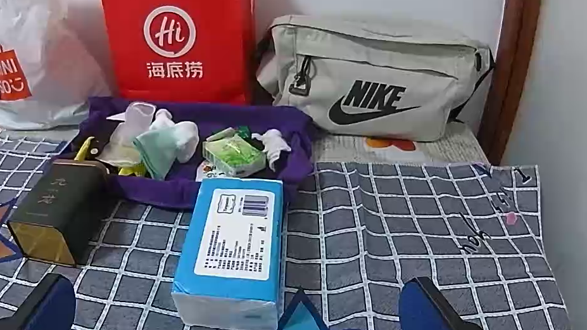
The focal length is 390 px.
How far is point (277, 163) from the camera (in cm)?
51.2
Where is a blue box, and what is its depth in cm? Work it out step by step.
Location: (228, 280)
Edge pixels: (181, 252), (282, 256)
Apparent size = √((282 − 181)² + (256 − 252)²) = 101 px
Real size ≈ 9.0 cm
Distance from the camera = focal length × real size ÷ apparent size = 390 × 9.0 ÷ 101 = 34.8 cm
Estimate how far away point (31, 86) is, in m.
0.57
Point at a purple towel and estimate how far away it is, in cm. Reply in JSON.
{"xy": [175, 191], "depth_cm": 45.4}
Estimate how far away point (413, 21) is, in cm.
61.7
